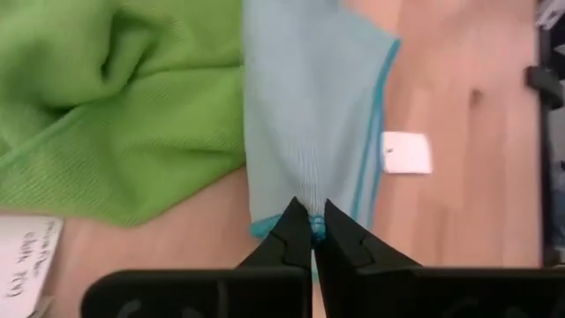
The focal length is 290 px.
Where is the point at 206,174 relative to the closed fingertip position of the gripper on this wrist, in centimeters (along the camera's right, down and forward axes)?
(-6.0, -1.1, 7.3)

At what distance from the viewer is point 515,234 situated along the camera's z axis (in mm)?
262

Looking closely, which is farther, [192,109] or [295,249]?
[192,109]

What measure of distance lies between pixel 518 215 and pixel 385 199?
0.151 m

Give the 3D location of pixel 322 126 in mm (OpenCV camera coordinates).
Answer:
(28, -26, 211)

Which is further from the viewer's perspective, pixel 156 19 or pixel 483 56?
pixel 483 56

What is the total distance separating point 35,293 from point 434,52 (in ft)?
1.168

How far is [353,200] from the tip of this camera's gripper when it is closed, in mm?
110

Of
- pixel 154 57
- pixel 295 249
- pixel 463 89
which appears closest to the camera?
pixel 295 249

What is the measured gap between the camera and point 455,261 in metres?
0.234

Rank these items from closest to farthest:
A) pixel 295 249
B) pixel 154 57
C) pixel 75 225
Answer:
pixel 295 249, pixel 75 225, pixel 154 57

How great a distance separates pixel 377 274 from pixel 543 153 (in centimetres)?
36.2

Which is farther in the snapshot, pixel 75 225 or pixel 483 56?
pixel 483 56

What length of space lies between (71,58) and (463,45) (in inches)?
13.61

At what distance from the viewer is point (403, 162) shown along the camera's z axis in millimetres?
241

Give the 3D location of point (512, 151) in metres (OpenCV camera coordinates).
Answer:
(0.232, -0.011, 0.288)

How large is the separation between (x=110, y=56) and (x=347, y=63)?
0.171m

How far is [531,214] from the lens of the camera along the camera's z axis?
0.903 feet

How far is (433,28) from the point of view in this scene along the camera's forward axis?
29.3 cm

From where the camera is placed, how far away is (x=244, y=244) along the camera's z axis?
0.185 meters

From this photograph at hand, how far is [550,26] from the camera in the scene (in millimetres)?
354

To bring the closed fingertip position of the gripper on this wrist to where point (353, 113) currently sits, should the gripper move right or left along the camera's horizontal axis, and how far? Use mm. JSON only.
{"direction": "right", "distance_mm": 45}

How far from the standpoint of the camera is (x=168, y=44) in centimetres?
18.6

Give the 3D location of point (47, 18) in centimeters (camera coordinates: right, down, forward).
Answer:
(-11.6, -7.0, 13.8)

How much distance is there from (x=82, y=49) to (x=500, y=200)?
0.344 meters

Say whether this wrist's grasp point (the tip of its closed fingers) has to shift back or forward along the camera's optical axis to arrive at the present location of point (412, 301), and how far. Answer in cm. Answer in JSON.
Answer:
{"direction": "back", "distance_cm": 7.2}

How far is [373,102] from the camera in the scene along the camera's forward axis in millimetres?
240
